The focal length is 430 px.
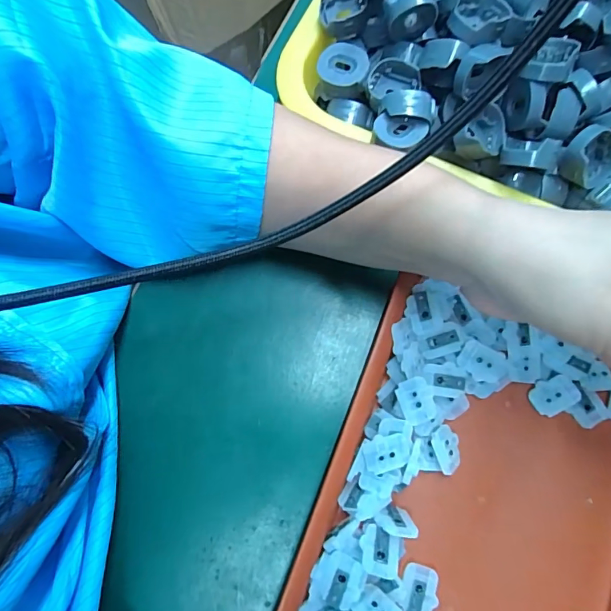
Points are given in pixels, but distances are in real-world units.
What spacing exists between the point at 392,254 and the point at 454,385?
7.5cm

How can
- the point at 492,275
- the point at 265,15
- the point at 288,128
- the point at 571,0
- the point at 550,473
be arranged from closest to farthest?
the point at 571,0
the point at 492,275
the point at 288,128
the point at 550,473
the point at 265,15

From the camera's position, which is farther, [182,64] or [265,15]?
[265,15]

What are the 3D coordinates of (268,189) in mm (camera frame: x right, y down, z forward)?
(-17, -53, 195)

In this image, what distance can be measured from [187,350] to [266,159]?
11.3 centimetres

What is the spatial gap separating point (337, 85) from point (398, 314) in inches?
5.06

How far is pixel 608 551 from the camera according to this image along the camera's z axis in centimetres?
20.6

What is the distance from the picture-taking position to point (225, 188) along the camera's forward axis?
19.4cm

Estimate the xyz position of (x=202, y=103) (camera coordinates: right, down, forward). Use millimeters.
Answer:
(-46, -91, 192)

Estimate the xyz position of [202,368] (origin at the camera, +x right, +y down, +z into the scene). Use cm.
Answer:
(-5.7, 3.4, 23.6)

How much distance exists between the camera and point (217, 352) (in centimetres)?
23.8

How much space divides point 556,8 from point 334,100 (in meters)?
0.147

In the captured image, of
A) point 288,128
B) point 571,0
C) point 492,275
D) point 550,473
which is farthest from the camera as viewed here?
point 550,473

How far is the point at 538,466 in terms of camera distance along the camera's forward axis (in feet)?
0.720

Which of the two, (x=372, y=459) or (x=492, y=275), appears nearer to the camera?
(x=492, y=275)

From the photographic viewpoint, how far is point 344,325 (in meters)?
0.239

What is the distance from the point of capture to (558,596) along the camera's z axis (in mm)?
205

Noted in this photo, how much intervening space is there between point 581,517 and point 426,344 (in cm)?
11.2

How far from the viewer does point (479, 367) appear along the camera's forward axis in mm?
213

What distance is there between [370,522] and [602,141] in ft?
0.719

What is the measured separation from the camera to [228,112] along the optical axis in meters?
0.193

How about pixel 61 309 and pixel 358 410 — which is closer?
pixel 61 309

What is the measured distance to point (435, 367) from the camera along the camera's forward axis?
8.50 inches
